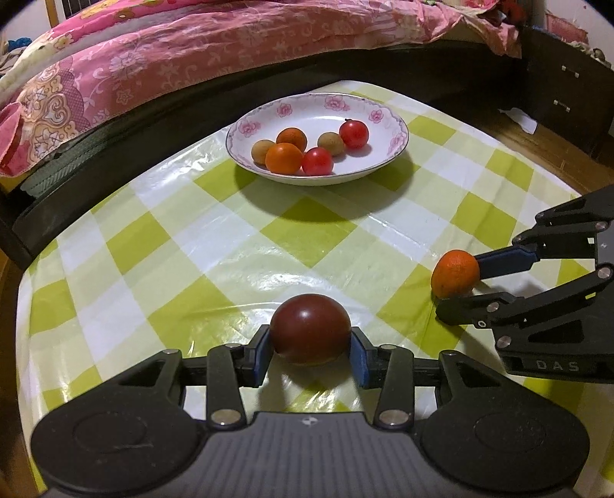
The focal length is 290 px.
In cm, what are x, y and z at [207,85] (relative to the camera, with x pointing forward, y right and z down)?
(28.6, -12.5, -22.3)

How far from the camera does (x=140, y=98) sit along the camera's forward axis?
9.50 inches

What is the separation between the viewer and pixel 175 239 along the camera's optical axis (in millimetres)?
223

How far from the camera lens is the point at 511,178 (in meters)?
0.24

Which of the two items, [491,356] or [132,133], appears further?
[132,133]

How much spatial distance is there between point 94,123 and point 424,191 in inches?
14.12

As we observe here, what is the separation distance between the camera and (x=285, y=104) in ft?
1.00

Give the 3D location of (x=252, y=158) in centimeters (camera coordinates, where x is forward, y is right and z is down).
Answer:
(26.0, -5.4, -10.4)

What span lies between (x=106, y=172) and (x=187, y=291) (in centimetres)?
20.1

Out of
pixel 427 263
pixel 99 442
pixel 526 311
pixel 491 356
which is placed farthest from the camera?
pixel 427 263

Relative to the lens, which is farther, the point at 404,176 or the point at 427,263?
the point at 404,176

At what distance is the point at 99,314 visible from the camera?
0.586 ft

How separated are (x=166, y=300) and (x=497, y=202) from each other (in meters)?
0.30

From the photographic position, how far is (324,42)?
0.34 m

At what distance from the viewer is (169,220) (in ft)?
0.78

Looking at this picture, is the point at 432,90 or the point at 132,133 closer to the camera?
the point at 132,133

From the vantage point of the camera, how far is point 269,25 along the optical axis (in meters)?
0.28

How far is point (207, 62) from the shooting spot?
0.26 m

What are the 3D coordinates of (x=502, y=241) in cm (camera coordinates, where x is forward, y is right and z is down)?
(20.0, 16.4, -2.0)

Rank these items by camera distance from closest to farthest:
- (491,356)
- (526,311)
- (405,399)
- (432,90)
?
(405,399), (526,311), (491,356), (432,90)

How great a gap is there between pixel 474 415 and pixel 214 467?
0.200 feet

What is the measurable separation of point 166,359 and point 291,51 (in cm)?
41.3

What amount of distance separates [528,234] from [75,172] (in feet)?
1.36
